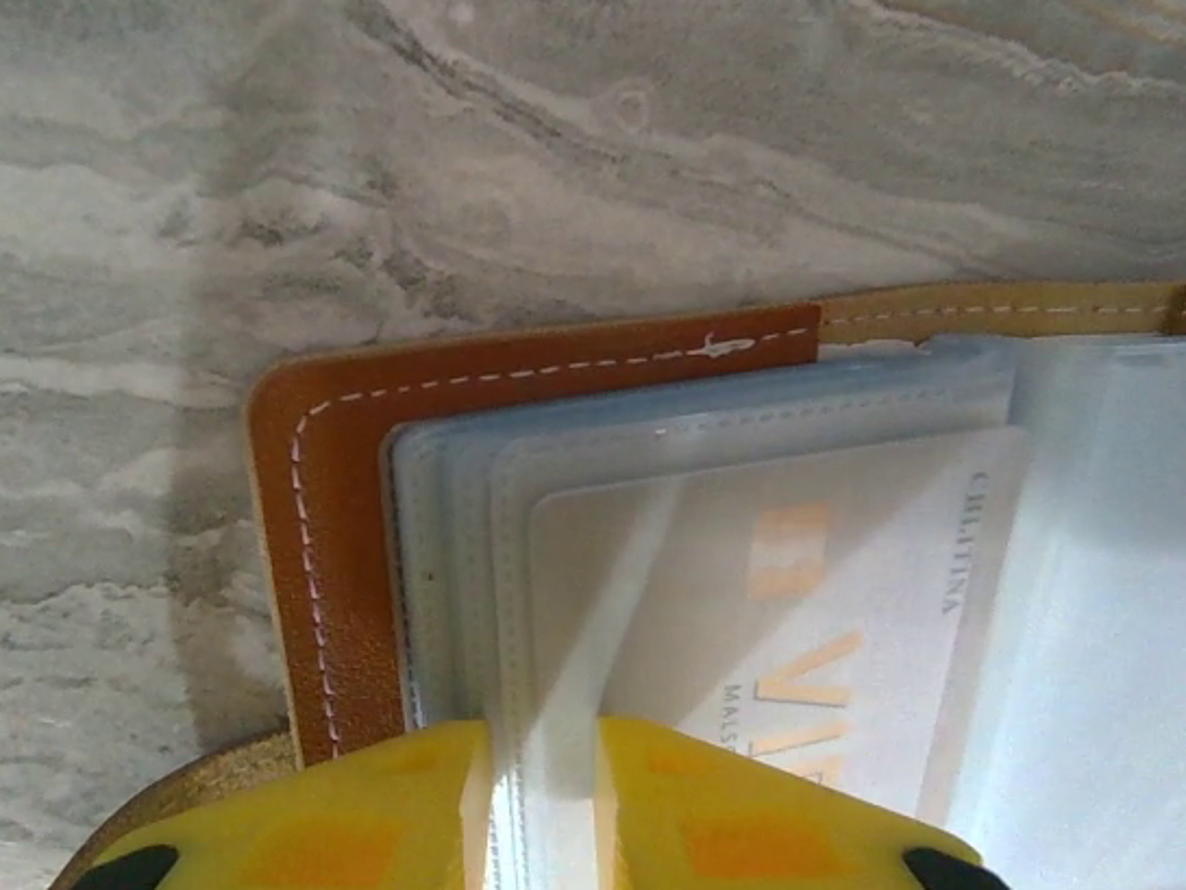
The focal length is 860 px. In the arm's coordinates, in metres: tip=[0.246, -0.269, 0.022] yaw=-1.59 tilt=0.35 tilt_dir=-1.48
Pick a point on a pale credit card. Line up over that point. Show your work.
Pale credit card: at (777, 616)
Spot straight below the gripper: (538, 764)
Error right in the image ≈ 0.026 m
Error up in the image ≈ 0.015 m
Image right, in the arm's axes = (cos(yaw), sin(yaw)) = (cos(-1.59), sin(-1.59)) = (-0.019, -1.000)
Image up, in the arm's axes = (-sin(yaw), cos(yaw)) = (1.000, -0.019)
Move = error right * image right + error up * image up = 0.026 * (-0.019, -1.000) + 0.015 * (1.000, -0.019) = (0.015, -0.026) m
New position = tip + move = (0.246, -0.269) + (0.015, -0.026) = (0.261, -0.295) m
Distance to move = sqrt(0.015^2 + (-0.026)^2) = 0.030 m
Lined up to begin with (within 0.02 m)? 0.030 >= 0.02, so no
